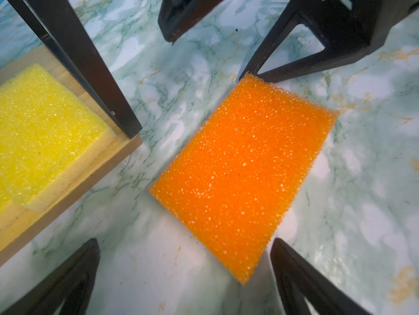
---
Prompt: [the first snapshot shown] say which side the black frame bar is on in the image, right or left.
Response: left

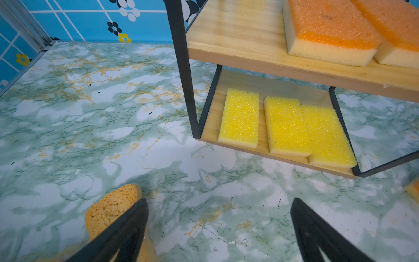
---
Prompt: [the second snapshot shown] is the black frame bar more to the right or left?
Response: right

